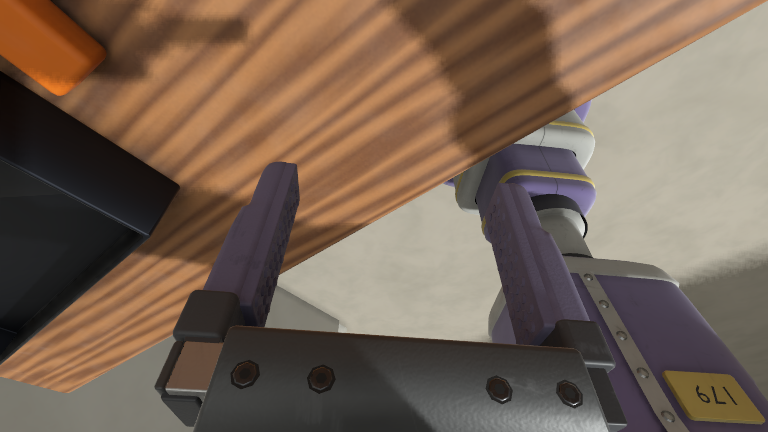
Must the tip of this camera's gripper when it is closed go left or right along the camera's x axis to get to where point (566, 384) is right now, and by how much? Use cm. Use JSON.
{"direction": "right", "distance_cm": 2.9}

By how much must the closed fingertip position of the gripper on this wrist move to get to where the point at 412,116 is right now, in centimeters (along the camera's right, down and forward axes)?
(2.0, -7.6, 18.1)

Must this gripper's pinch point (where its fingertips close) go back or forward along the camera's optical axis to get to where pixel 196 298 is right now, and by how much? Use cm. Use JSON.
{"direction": "back", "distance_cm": 5.1}

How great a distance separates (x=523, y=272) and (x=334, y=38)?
23.4 cm

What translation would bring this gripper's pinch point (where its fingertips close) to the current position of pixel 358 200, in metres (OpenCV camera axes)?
(-0.031, -0.007, 0.252)

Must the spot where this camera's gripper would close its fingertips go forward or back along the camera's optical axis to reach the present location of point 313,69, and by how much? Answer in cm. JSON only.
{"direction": "forward", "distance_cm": 15.4}

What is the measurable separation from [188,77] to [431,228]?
4.691 feet

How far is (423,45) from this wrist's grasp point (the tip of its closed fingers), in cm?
18.4

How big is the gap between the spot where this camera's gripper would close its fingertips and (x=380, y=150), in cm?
21.3

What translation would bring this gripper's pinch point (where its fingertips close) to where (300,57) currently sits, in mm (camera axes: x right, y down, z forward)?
(-68, -112, 147)

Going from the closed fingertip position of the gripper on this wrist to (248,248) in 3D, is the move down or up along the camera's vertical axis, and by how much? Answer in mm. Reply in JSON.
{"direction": "down", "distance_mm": 18}

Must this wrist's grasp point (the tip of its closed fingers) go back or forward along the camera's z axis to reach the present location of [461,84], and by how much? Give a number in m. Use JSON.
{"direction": "forward", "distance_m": 0.160}

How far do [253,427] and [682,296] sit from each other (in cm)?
48.8

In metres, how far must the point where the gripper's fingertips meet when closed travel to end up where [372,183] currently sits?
0.237

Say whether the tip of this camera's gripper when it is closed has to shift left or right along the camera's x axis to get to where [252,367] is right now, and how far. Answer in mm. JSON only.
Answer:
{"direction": "left", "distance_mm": 27}

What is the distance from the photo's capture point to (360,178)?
1.185 ft

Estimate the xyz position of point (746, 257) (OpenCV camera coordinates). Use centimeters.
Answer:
(177.5, 20.3, 177.1)

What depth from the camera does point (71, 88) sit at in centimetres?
27.4

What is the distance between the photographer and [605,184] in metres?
1.458

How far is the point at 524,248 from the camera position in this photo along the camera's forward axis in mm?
104
